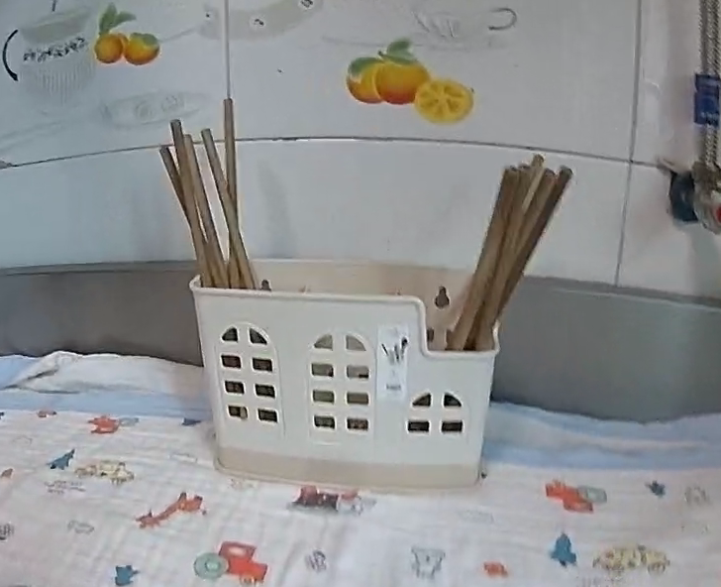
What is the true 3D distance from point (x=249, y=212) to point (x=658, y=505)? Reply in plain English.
Looks like 15.9in.
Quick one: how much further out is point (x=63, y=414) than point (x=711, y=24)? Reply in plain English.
That's about 4.5in.
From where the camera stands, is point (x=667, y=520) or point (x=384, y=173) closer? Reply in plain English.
The nearer one is point (x=667, y=520).
